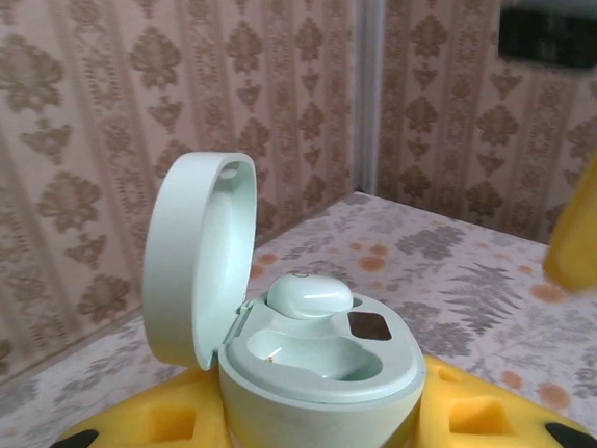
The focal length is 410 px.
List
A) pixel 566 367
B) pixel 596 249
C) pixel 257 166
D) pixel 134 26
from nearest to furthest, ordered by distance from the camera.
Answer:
pixel 596 249
pixel 566 367
pixel 134 26
pixel 257 166

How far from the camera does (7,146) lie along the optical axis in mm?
409

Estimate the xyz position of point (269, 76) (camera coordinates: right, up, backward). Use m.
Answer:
(-0.044, 0.229, -0.636)

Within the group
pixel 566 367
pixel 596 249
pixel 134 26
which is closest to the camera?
pixel 596 249

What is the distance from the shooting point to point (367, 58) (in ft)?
2.531

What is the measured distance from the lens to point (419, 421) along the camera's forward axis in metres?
0.063

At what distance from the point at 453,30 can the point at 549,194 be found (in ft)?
1.038

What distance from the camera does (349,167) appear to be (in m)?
0.873

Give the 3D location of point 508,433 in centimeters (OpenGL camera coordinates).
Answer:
(3.3, -3.3, -6.0)

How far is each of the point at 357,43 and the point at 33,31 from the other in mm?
542

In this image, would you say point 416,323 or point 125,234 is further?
point 125,234

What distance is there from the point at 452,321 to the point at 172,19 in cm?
50.2

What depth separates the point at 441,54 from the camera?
0.695 metres

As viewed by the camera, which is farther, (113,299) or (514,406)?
(113,299)

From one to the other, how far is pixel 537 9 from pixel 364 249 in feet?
1.664

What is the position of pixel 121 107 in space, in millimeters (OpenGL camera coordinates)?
(-207, 136, -481)

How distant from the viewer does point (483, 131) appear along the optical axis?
0.694 metres

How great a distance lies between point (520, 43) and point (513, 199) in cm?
60.5

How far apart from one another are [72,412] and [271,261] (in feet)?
1.047

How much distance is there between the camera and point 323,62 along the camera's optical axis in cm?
71.9

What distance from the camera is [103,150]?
1.569 feet

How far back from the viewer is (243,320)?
88 millimetres
